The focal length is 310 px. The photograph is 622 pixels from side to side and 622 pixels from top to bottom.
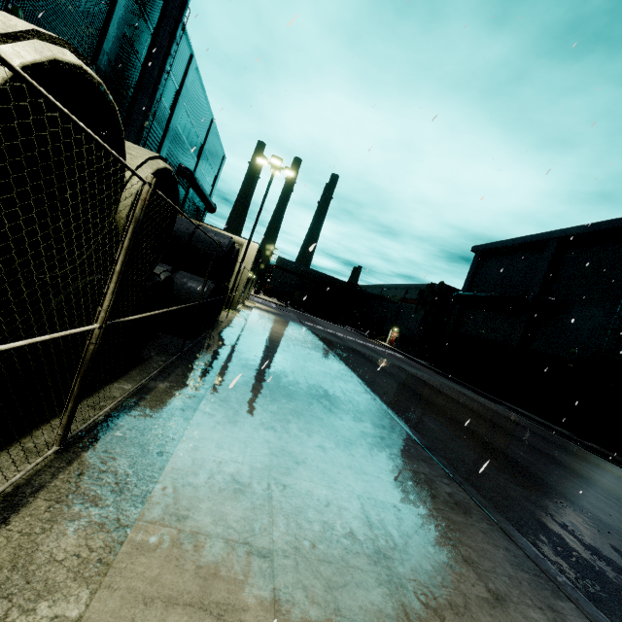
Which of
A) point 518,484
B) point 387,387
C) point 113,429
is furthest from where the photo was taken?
point 387,387

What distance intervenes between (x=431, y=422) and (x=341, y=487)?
7.89 meters

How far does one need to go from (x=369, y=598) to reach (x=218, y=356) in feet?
24.5

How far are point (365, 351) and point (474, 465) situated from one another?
2095cm

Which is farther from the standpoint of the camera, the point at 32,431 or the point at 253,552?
the point at 32,431

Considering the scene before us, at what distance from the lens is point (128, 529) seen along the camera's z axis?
282cm

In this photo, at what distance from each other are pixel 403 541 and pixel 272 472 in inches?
69.8

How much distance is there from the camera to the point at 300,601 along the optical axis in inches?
99.1

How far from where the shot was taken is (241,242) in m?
22.0

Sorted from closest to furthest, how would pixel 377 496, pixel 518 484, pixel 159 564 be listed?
pixel 159 564 → pixel 377 496 → pixel 518 484

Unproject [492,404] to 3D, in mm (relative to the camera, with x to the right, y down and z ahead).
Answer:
(13441, 6955, 23062)

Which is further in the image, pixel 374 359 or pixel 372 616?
pixel 374 359

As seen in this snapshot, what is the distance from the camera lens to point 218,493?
133 inches

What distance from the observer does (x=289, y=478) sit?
4.13m

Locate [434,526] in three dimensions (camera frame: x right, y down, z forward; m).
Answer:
(1.69, 2.94, 4.25)

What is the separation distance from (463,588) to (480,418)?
14253 millimetres

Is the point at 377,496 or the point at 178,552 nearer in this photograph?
the point at 178,552

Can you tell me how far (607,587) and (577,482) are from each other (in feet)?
22.7

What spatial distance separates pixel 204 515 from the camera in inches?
119

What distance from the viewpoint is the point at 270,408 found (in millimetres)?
6293

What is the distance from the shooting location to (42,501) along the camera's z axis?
2752 millimetres

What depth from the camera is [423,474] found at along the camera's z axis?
5.78m

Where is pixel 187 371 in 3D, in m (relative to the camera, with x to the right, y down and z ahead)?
(-2.83, 1.39, 7.11)
